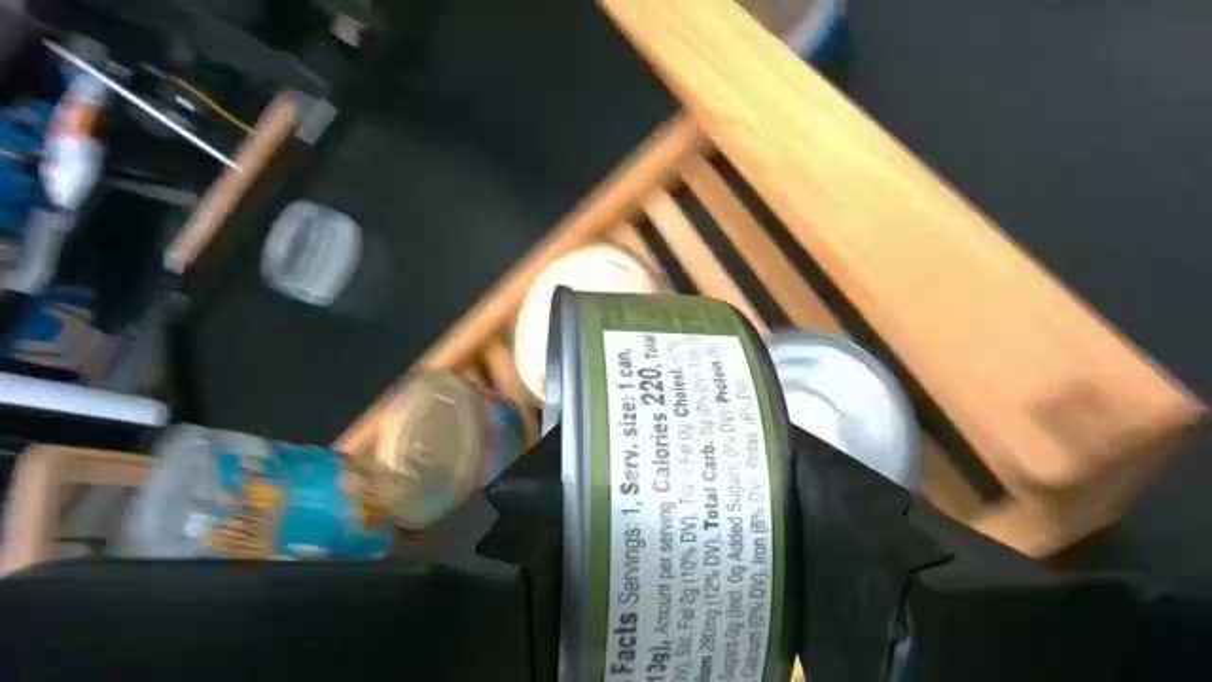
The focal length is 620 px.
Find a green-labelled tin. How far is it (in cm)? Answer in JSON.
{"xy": [667, 408], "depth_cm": 8.7}
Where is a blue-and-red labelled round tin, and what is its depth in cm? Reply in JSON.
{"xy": [451, 434], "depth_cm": 28.4}
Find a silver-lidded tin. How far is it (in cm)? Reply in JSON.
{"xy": [847, 404], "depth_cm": 20.7}
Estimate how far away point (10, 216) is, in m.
1.94
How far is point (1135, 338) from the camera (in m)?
0.21
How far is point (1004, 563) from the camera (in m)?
0.06
